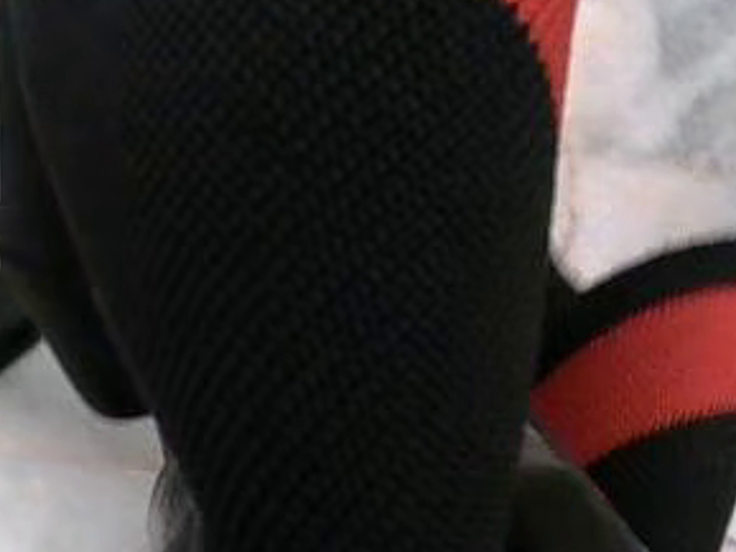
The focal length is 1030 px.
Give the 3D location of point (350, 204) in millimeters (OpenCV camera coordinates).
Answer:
(-1, -4, 58)

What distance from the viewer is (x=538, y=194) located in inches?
2.51

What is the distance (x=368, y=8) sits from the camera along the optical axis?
0.058m

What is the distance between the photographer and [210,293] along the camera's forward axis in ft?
0.191

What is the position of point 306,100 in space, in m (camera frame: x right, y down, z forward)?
(-0.003, -0.010, 0.058)

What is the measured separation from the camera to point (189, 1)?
59 millimetres

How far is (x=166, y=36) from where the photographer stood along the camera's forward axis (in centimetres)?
5.9

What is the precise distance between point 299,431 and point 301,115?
0.058 ft

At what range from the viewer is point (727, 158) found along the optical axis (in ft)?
2.839

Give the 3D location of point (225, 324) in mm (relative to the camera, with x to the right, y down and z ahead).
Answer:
(-8, 3, 58)

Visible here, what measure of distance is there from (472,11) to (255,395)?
2.5 cm

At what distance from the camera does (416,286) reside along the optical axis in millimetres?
59

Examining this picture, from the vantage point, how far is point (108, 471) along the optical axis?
0.733 metres

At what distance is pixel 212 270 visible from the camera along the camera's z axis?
5.8cm
